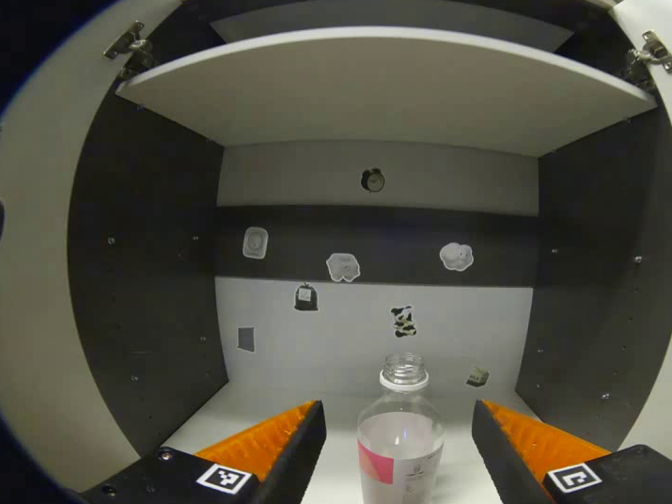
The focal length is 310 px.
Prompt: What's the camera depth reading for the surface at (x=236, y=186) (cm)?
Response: 44.4

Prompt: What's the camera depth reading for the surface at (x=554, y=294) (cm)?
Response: 30.9

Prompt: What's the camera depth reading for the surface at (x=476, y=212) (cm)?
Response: 37.8

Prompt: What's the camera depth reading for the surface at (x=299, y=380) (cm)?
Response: 44.2

